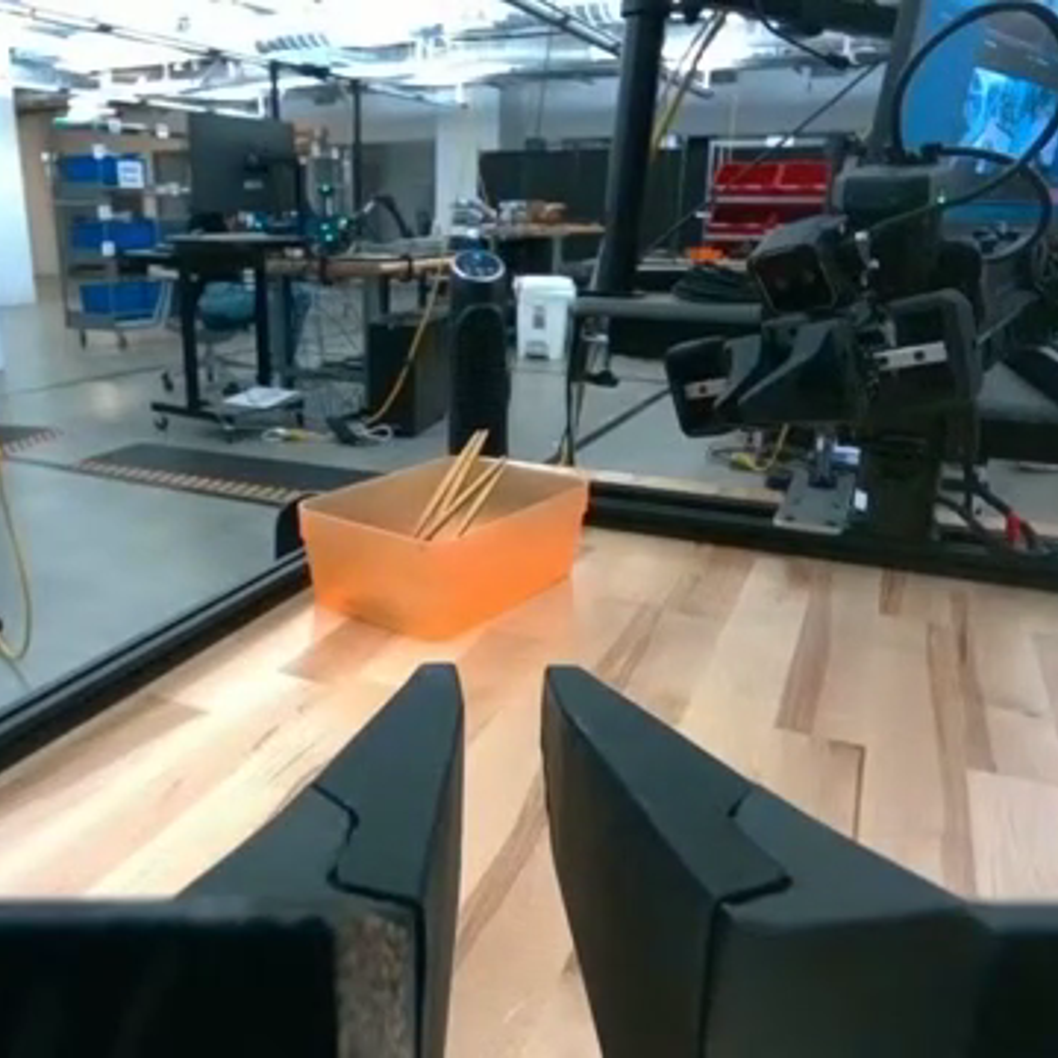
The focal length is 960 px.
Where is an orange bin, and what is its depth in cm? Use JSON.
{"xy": [418, 586], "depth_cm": 57.0}
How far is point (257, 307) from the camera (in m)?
4.74
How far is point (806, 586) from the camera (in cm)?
66.4
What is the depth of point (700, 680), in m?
0.53
